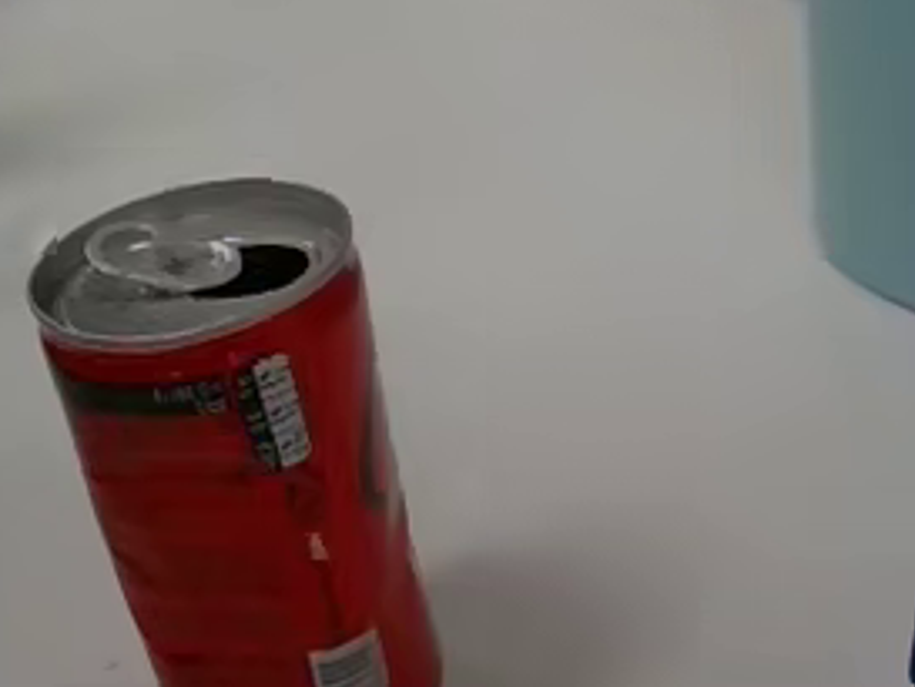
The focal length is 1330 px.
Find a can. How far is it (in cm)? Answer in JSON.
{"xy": [222, 400], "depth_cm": 19.3}
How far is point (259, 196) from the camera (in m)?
0.228
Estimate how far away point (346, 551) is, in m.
0.213
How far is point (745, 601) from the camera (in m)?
0.266
